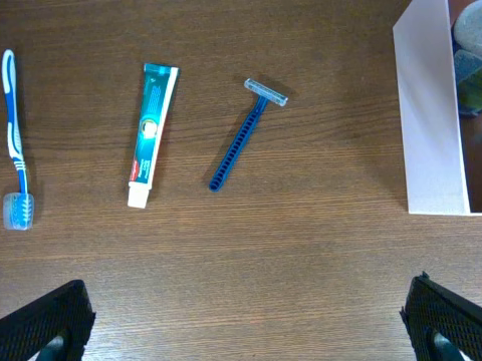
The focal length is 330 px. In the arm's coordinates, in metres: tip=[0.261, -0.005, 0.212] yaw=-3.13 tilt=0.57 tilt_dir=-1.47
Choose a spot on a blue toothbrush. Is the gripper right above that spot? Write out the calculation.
Blue toothbrush: at (19, 201)
Spot straight below the gripper: (262, 242)
Error right in the image: about -0.238 m
Error up in the image: about 0.039 m
Image right, in the arm's axes = (cos(yaw), sin(yaw)) = (cos(-3.13), sin(-3.13)) = (-1.000, -0.012)
Image up, in the arm's axes = (-sin(yaw), cos(yaw)) = (0.012, -1.000)
Move = error right * image right + error up * image up = -0.238 * (-1.000, -0.012) + 0.039 * (0.012, -1.000) = (0.238, -0.036) m
Goal = tip + move = (0.261, -0.005) + (0.238, -0.036) = (0.499, -0.041) m
Length of the move = sqrt(0.238^2 + (-0.036)^2) = 0.241 m
Lined up (within 0.02 m)? 0.241 >= 0.02, so no
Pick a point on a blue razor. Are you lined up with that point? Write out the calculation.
Blue razor: at (268, 95)
Spot straight below the gripper: (262, 242)
Error right in the image: about 0.007 m
Error up in the image: about 0.142 m
Image right, in the arm's axes = (cos(yaw), sin(yaw)) = (cos(-3.13), sin(-3.13)) = (-1.000, -0.012)
Image up, in the arm's axes = (-sin(yaw), cos(yaw)) = (0.012, -1.000)
Move = error right * image right + error up * image up = 0.007 * (-1.000, -0.012) + 0.142 * (0.012, -1.000) = (-0.005, -0.142) m
Goal = tip + move = (0.261, -0.005) + (-0.005, -0.142) = (0.256, -0.147) m
Length of the move = sqrt((-0.005)^2 + (-0.142)^2) = 0.142 m
Lined up (within 0.02 m)? 0.142 >= 0.02, so no
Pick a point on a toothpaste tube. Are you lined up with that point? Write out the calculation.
Toothpaste tube: at (162, 75)
Spot straight below the gripper: (262, 242)
Error right in the image: about -0.101 m
Error up in the image: about 0.166 m
Image right, in the arm's axes = (cos(yaw), sin(yaw)) = (cos(-3.13), sin(-3.13)) = (-1.000, -0.012)
Image up, in the arm's axes = (-sin(yaw), cos(yaw)) = (0.012, -1.000)
Move = error right * image right + error up * image up = -0.101 * (-1.000, -0.012) + 0.166 * (0.012, -1.000) = (0.103, -0.165) m
Goal = tip + move = (0.261, -0.005) + (0.103, -0.165) = (0.364, -0.170) m
Length of the move = sqrt(0.103^2 + (-0.165)^2) = 0.195 m
Lined up (within 0.02 m)? 0.195 >= 0.02, so no
